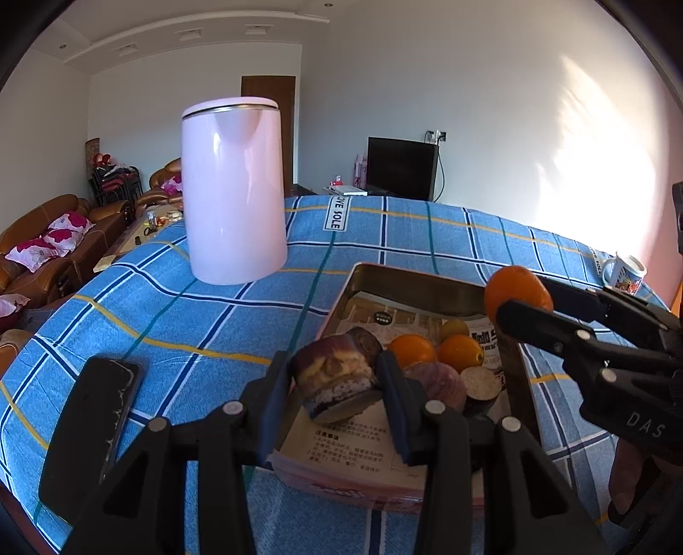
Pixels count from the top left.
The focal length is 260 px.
How far from the camera would you say pixel x=301, y=86 is? (Unit: centimetres) Spell it out. three hundred twenty-five centimetres
Which is closer to where the photo was taken from, pixel x=366, y=508 or pixel x=518, y=357? pixel x=366, y=508
Estimate the distance from the camera to pixel x=303, y=504. (Unit: centimetres) Spell it out. eleven centimetres
Is pixel x=475, y=381 nearer to the camera than pixel x=157, y=334, or the other way round? pixel x=475, y=381
what is distance of pixel x=428, y=370 to the camera
(Unit: centimetres) Spell it out. fourteen centimetres
Find the real distance, not the image one, between pixel x=157, y=334 and pixel x=301, y=86. (Unit: centimetres) Spell it out. four hundred fifty-six centimetres
